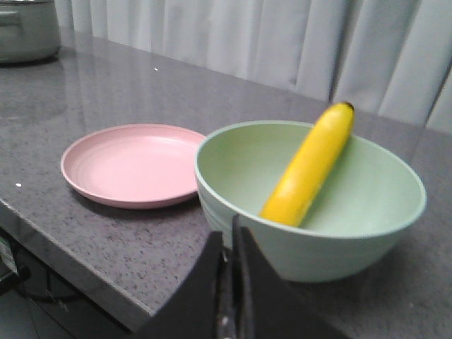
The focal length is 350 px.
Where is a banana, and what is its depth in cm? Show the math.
Location: (309, 166)
Opposite edges: (294, 154), (329, 174)
Span in pixels = √((329 − 294)² + (174 − 154)²) = 40 px
True span ≈ 4.0 cm
Distance = focal length × true span / span in pixels = 350 × 4.0 / 40 = 35.0 cm
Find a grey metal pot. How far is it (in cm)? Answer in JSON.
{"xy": [25, 29], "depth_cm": 77.8}
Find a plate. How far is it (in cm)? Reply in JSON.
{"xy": [131, 163], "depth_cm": 47.8}
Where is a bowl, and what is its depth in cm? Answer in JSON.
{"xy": [353, 240], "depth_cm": 23.1}
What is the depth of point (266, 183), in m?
0.40
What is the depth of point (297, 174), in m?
0.35
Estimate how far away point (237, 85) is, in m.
0.83
